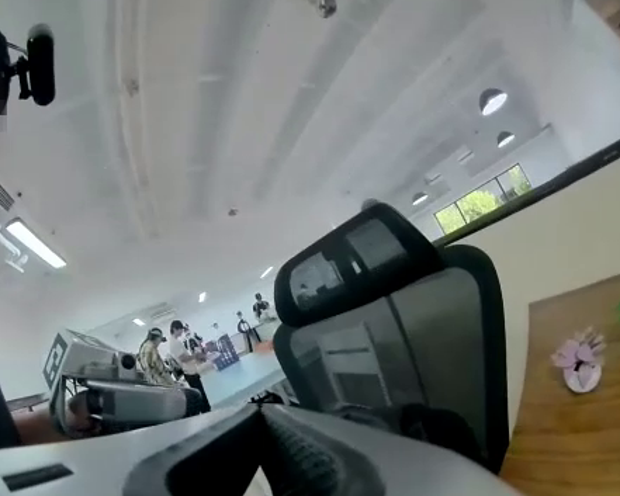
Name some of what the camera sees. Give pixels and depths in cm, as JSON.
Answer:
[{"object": "chair", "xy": [405, 326], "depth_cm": 40.8}]

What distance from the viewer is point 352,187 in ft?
17.98

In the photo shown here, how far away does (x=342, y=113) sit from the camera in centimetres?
342.4

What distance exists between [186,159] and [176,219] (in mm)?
1377

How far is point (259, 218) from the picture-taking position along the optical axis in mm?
4640

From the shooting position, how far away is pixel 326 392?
45.5 centimetres

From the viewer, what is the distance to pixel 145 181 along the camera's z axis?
2399mm

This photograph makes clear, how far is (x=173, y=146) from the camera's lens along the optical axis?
2.34 m

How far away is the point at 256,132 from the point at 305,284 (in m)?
3.19

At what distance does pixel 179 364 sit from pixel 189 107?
3.27 meters

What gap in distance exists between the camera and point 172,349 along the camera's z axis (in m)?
2.26

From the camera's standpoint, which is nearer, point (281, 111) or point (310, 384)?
point (310, 384)

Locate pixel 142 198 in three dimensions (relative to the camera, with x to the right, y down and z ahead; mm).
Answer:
(-2417, -850, 2578)

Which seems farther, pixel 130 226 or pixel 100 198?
pixel 130 226

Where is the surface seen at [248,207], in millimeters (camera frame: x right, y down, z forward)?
(-1282, -895, 4413)

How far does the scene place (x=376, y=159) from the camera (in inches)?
191.57

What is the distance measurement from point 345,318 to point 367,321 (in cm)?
5.3

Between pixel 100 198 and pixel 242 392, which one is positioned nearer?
pixel 242 392
